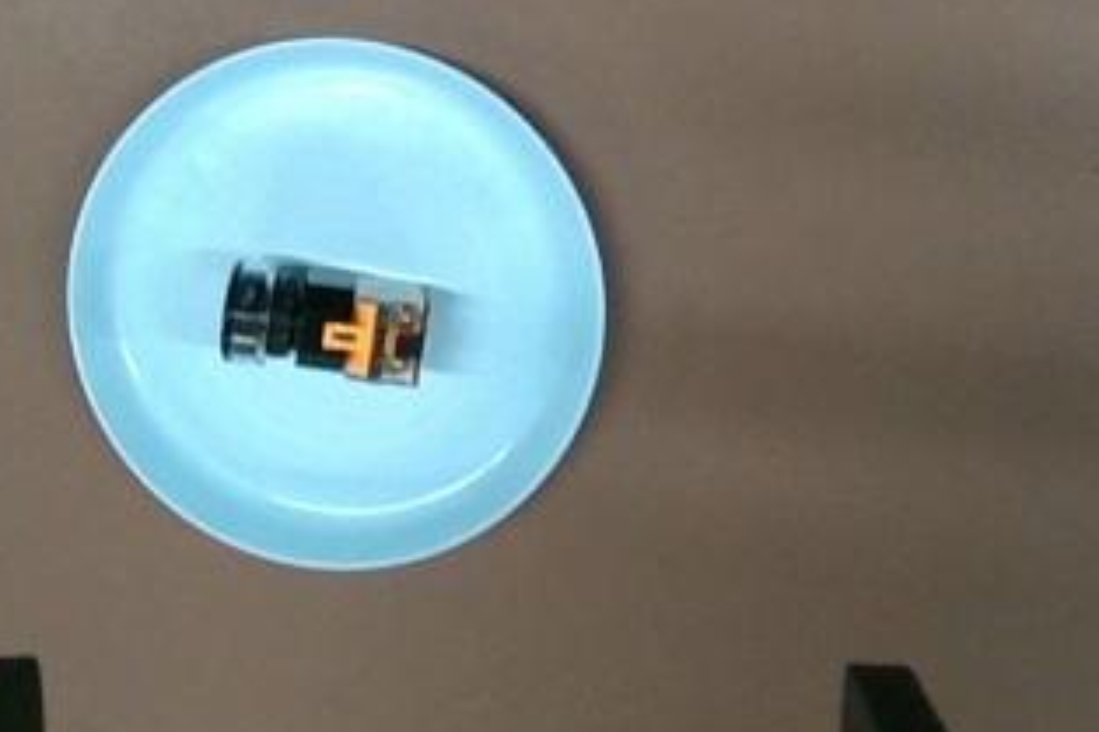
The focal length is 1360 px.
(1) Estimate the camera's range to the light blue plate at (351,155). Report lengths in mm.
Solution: Roughly 468 mm
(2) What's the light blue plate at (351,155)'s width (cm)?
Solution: Roughly 18.4 cm
